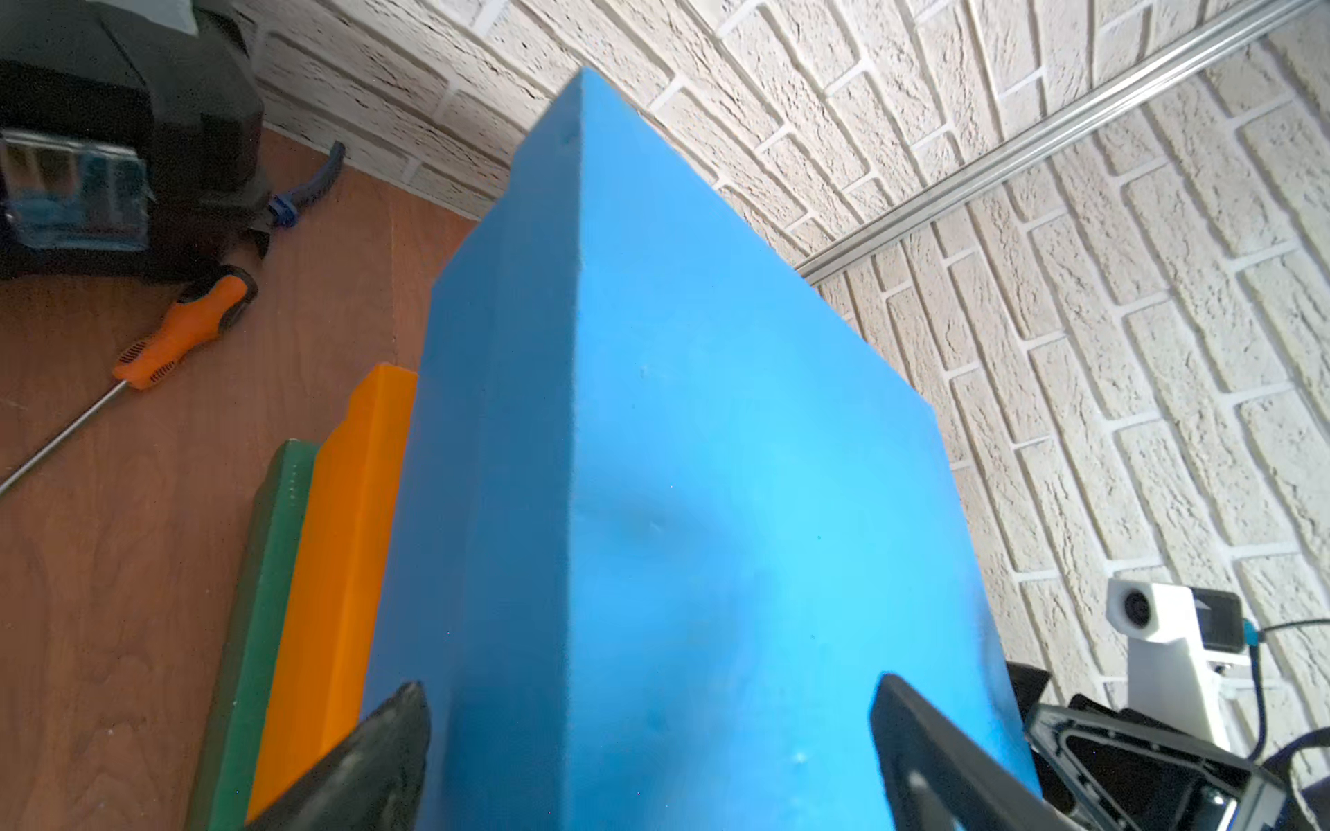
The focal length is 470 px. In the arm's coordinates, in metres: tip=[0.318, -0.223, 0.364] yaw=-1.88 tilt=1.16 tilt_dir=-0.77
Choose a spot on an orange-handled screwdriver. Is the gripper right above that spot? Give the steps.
Orange-handled screwdriver: at (184, 330)
Going straight down, the gripper lands at: (279, 689)
Gap right in the image ≈ -0.121 m
Gap up in the image ≈ 0.198 m
Image right, in the arm's axes = (cos(yaw), sin(yaw)) = (cos(-1.88), sin(-1.88)) = (-0.304, -0.953)
Image up, in the arm's axes = (-sin(yaw), cos(yaw)) = (0.953, -0.304)
Move = gap right * image right + gap up * image up = -0.121 * (-0.304, -0.953) + 0.198 * (0.953, -0.304) = (0.225, 0.055) m
New position = tip + move = (0.318, -0.223) + (0.225, 0.055) = (0.543, -0.168) m
Length of the move = sqrt(0.225^2 + 0.055^2) = 0.232 m
Lined up (within 0.02 m)? 0.232 >= 0.02, so no
